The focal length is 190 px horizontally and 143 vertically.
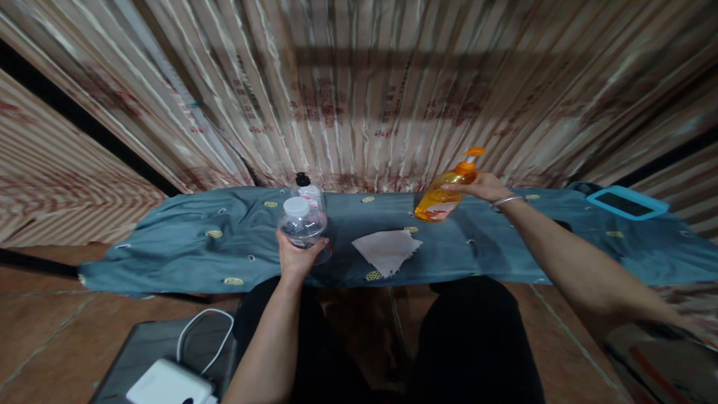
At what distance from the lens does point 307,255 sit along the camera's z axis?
0.330 metres

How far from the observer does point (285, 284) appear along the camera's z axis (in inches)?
11.81

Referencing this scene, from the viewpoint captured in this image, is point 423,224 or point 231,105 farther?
point 231,105

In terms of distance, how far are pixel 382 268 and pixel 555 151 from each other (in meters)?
1.234

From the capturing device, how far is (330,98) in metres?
0.742

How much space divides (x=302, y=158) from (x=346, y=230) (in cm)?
70.2

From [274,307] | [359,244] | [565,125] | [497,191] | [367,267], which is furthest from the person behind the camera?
[565,125]

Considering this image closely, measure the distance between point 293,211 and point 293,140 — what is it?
31.05 inches

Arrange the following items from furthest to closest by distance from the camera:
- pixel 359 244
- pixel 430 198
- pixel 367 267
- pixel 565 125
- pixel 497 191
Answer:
pixel 565 125 > pixel 430 198 > pixel 359 244 > pixel 367 267 > pixel 497 191

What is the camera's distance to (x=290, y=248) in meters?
0.335

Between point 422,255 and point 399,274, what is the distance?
0.084 m

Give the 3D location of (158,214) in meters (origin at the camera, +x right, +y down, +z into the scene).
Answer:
(-0.551, 0.046, 0.498)

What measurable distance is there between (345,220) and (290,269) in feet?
0.879

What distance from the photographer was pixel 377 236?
503 millimetres

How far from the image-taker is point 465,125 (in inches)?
34.36

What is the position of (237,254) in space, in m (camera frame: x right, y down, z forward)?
(-0.290, 0.166, 0.437)

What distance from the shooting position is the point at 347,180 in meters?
1.119

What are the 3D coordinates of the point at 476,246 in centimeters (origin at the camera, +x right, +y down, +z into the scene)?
(30.0, 15.4, 50.3)

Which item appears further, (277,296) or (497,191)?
(497,191)

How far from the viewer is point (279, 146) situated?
3.102 ft

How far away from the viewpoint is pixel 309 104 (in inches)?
29.51

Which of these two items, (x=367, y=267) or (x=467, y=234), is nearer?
(x=367, y=267)

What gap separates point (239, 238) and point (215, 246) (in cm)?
5.5
